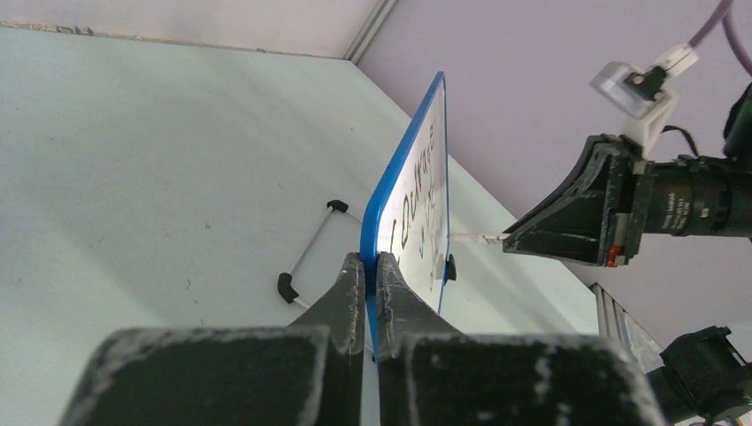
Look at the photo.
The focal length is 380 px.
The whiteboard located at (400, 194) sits 46 millimetres from the gripper's fingertips.
